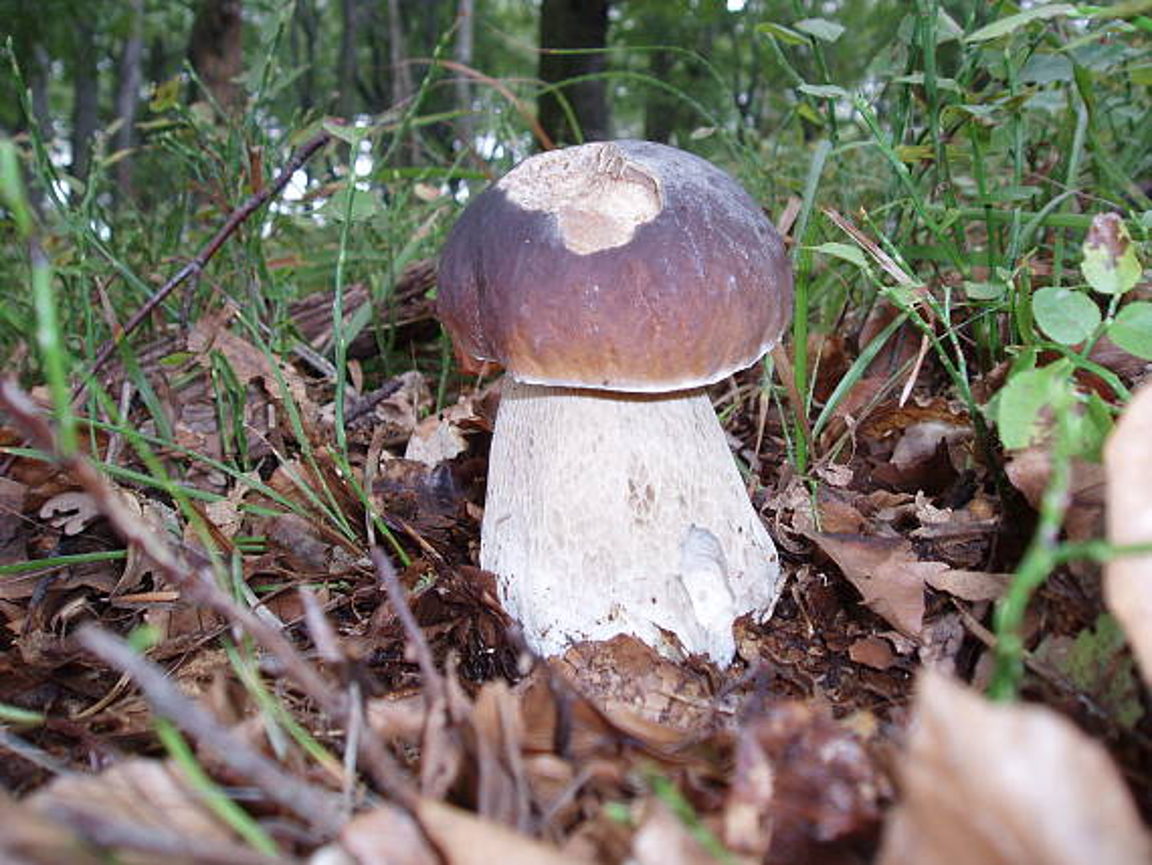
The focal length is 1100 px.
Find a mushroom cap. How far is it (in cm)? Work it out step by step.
Pixel: (615, 271)
Endpoints: (441, 267), (789, 275)
Size in the image = sqrt((789 - 441)**2 + (275 - 267)**2) = 348 px
Actual size ~ 9.2 cm
Distance = focal length * actual size / size in the image = 1100 * 9.2 / 348 = 29.1 cm
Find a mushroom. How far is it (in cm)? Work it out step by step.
Pixel: (617, 393)
Endpoints: (605, 142), (641, 639)
Size in the image = sqrt((641 - 605)**2 + (639 - 142)**2) = 498 px
Actual size ~ 14.0 cm
Distance = focal length * actual size / size in the image = 1100 * 14.0 / 498 = 30.9 cm
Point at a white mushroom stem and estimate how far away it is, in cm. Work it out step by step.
Pixel: (621, 522)
Endpoints: (496, 433), (764, 617)
Size in the image = sqrt((764 - 496)**2 + (617 - 433)**2) = 325 px
Actual size ~ 9.6 cm
Distance = focal length * actual size / size in the image = 1100 * 9.6 / 325 = 32.5 cm
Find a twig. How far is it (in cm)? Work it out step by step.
Pixel: (209, 251)
Endpoints: (73, 399), (326, 132)
Size in the image = sqrt((326 - 73)**2 + (399 - 132)**2) = 368 px
Actual size ~ 11.9 cm
Distance = focal length * actual size / size in the image = 1100 * 11.9 / 368 = 35.6 cm
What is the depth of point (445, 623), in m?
0.326
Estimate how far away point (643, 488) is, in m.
0.323
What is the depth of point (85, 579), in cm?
34.0
